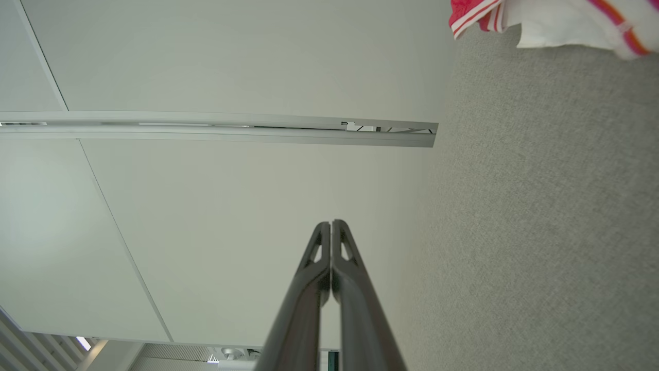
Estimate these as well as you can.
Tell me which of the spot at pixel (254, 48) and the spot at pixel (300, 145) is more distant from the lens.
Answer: spot at pixel (300, 145)
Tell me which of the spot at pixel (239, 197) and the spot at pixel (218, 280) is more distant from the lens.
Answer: spot at pixel (218, 280)
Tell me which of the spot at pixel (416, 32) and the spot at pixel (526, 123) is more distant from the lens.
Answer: spot at pixel (416, 32)
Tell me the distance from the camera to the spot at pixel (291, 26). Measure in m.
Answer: 0.57
